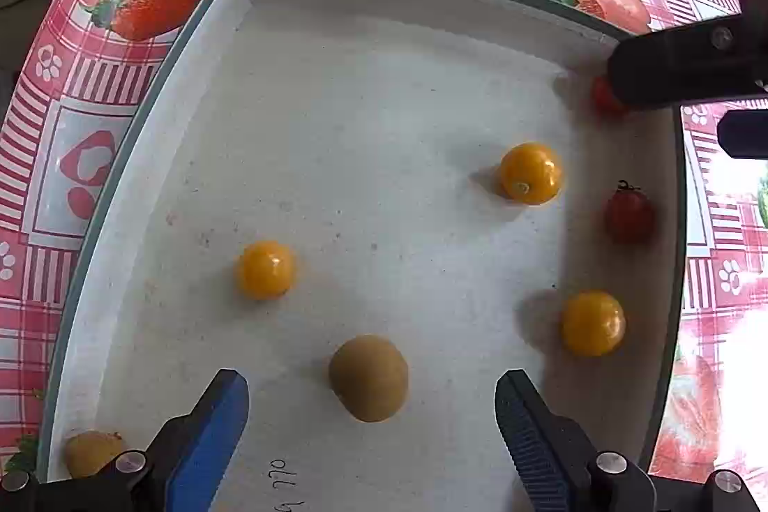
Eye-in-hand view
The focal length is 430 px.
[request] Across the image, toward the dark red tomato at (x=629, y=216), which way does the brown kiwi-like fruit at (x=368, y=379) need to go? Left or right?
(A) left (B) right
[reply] (B) right
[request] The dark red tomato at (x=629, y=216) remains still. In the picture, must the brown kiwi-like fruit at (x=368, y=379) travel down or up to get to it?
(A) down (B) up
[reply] (B) up
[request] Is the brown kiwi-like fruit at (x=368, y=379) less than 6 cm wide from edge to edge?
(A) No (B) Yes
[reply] (B) Yes
